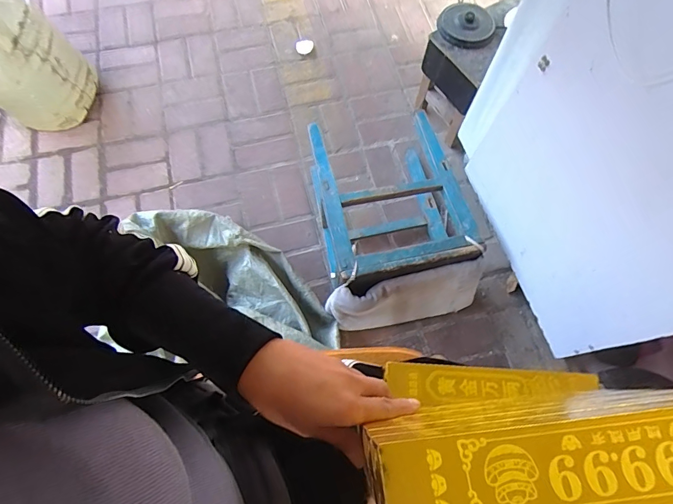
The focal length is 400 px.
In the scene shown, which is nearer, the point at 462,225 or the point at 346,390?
the point at 346,390

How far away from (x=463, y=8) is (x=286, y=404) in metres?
1.189

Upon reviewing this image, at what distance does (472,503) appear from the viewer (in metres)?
0.183

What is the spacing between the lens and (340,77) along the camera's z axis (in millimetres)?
1442

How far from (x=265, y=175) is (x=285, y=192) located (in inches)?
3.51

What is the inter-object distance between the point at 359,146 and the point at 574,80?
2.378 feet

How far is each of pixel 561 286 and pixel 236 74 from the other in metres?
1.212

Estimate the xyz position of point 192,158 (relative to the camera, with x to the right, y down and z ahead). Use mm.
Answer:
(-455, -297, 1273)

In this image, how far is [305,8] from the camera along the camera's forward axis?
1.530 metres

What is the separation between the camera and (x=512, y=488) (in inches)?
7.29

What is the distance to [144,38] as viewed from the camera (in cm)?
146.5

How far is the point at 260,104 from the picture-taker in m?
1.362

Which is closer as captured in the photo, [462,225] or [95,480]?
[95,480]

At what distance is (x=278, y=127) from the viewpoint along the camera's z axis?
1.336 meters

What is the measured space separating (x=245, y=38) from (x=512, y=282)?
4.134 ft

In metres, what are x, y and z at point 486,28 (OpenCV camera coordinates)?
(0.407, -0.607, 1.094)

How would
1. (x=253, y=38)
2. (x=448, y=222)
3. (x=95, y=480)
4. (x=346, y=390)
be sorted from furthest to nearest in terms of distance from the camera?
(x=253, y=38) > (x=448, y=222) > (x=346, y=390) > (x=95, y=480)

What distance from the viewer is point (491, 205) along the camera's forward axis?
39.76 inches

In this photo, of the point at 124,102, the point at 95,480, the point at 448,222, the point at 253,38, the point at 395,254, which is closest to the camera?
the point at 95,480

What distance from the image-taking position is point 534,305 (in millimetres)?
920

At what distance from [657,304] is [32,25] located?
1.524 m

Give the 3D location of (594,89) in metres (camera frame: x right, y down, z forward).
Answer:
(0.418, -0.264, 0.652)

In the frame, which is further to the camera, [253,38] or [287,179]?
[253,38]
